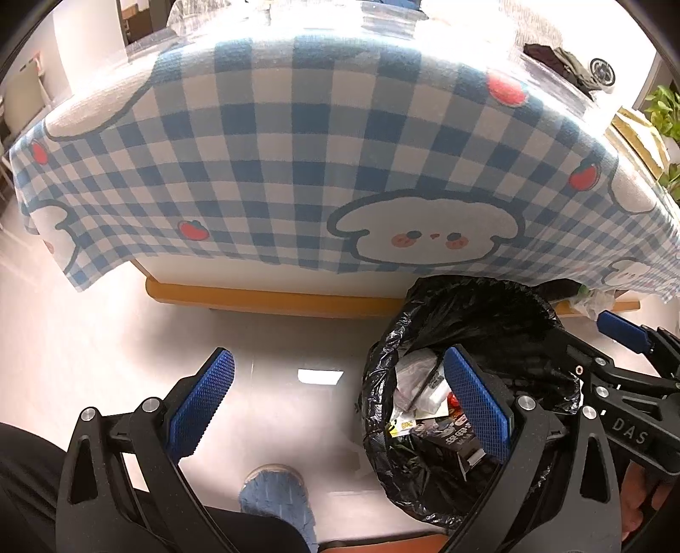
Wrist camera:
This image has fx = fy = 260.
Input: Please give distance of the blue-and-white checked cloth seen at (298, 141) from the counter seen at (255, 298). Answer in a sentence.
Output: I'd say 26cm.
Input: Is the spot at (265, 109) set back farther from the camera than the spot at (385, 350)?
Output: No.
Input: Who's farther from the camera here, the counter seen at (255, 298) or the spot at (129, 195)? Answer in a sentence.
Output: The counter seen at (255, 298) is the farther one.
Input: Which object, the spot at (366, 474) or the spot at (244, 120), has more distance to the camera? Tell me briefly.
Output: Probably the spot at (366, 474).
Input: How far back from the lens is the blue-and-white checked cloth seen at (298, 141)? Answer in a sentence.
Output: The blue-and-white checked cloth seen at (298, 141) sits about 10cm away.
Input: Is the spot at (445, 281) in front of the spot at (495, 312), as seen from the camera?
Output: Yes.
